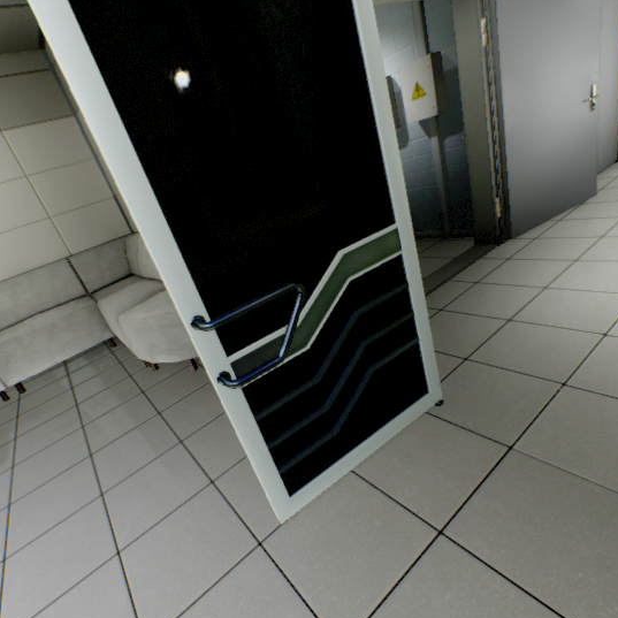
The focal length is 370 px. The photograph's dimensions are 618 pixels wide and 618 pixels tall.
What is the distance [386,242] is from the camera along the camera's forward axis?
1.54m

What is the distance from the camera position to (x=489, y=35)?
3097 mm

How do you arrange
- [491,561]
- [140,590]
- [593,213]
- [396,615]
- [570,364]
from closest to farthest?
1. [396,615]
2. [491,561]
3. [140,590]
4. [570,364]
5. [593,213]

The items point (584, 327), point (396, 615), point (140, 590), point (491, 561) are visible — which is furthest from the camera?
point (584, 327)

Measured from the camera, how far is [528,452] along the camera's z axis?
1.51 metres

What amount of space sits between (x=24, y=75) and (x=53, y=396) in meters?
3.68

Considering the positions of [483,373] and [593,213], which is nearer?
[483,373]

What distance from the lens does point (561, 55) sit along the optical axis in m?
3.43

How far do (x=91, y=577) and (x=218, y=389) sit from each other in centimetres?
114

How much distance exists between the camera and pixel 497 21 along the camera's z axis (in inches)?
119

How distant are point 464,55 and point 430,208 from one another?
1.52 metres

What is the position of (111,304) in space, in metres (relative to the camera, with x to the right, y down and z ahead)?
(-2.01, -0.03, 3.65)

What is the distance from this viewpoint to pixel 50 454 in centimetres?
254

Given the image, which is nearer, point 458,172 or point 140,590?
point 140,590

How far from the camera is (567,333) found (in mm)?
2156

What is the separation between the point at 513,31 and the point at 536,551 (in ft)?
12.0

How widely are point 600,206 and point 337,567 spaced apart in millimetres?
4257

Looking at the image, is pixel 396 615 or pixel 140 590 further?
pixel 140 590

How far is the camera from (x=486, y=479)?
1.45m

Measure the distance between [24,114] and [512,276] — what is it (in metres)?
5.45

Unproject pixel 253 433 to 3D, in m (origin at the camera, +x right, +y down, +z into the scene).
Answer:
(-0.21, 0.47, 1.35)

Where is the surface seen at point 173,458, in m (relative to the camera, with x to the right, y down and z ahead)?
(-0.81, 0.90, 2.11)

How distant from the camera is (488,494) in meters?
1.39
